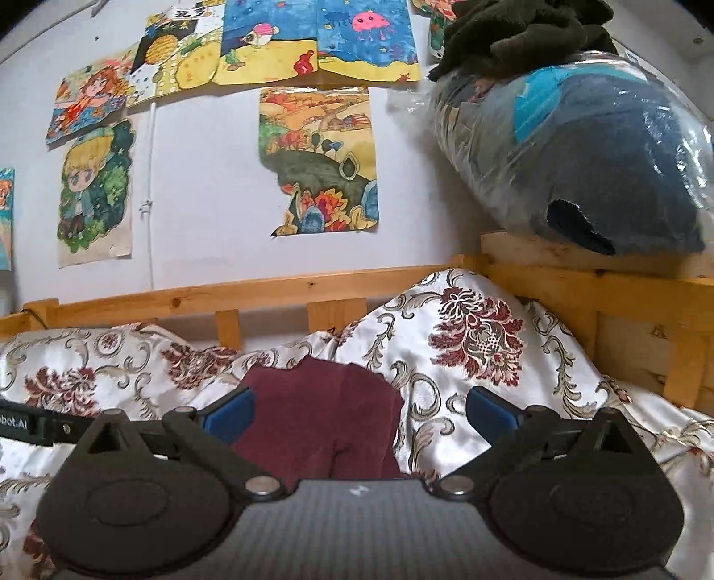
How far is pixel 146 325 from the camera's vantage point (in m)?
0.59

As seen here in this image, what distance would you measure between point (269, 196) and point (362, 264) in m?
0.26

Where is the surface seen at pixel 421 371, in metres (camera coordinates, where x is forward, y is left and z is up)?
(0.430, -0.079, -0.082)

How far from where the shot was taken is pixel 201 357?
585mm

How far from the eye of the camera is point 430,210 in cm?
73.3

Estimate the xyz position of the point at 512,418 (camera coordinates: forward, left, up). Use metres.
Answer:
(0.087, -0.044, -0.032)

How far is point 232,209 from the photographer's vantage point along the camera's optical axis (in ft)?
2.18

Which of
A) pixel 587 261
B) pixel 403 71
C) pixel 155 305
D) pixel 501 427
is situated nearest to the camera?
pixel 501 427

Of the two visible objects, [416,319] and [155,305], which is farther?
[155,305]

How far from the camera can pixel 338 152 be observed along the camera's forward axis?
0.68m

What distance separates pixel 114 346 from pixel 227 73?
2.174 ft

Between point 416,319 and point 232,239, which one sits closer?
point 416,319

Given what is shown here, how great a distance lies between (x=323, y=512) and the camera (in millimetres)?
50

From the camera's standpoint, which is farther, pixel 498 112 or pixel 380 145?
pixel 380 145

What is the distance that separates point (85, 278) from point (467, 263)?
2.973 ft

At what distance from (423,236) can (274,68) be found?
55.1cm

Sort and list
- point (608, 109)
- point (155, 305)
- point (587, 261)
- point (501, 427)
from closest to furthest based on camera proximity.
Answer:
point (501, 427)
point (608, 109)
point (587, 261)
point (155, 305)

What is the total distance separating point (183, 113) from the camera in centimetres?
60.4

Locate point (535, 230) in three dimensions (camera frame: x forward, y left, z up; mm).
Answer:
(433, -258, 117)

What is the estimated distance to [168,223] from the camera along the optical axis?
2.101ft

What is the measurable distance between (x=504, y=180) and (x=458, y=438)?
0.38 meters

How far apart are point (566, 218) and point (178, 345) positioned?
0.69 m

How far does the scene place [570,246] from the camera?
1.428 ft
